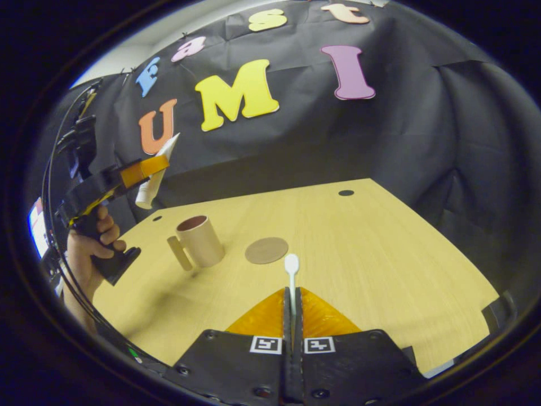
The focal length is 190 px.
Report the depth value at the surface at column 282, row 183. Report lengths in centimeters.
74.9
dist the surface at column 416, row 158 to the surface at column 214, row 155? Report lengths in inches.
32.9
